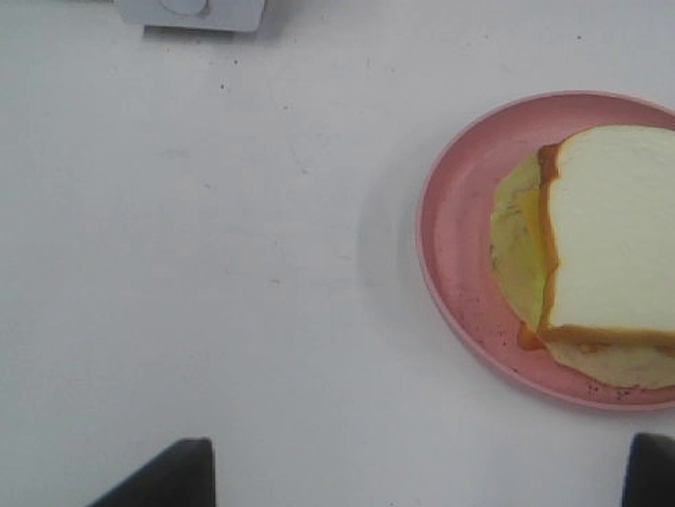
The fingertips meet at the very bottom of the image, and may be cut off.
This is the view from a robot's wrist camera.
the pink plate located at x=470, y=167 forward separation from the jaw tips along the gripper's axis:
33 centimetres
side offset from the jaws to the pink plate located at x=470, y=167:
4 centimetres right
